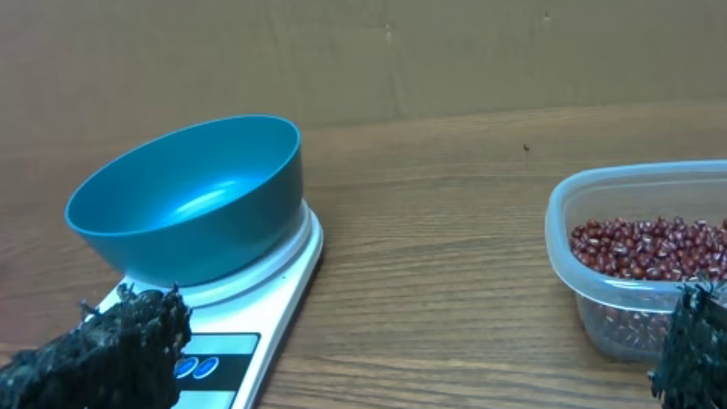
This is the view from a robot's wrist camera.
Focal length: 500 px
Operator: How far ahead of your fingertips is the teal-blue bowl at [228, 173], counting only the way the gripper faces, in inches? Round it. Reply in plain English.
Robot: Along the gripper's pointing direction, the teal-blue bowl at [228, 173] lies ahead of the fingertips by 12 inches.
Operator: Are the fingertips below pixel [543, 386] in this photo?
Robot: No.
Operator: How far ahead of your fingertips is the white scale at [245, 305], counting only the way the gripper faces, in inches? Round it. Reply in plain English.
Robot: Along the gripper's pointing direction, the white scale at [245, 305] lies ahead of the fingertips by 7 inches.
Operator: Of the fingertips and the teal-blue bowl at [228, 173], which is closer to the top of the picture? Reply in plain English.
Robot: The teal-blue bowl at [228, 173] is nearer the top of the picture than the fingertips.
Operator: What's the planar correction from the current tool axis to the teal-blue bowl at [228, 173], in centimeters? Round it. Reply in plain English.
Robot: The in-plane displacement from the gripper axis to the teal-blue bowl at [228, 173] amounts to 18 centimeters to the left and 14 centimeters down.
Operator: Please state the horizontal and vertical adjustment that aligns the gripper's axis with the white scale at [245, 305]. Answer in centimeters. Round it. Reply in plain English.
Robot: In the gripper frame, pointing the fingers straight at the white scale at [245, 305] calls for a shift of 13 centimeters to the left and 18 centimeters down.
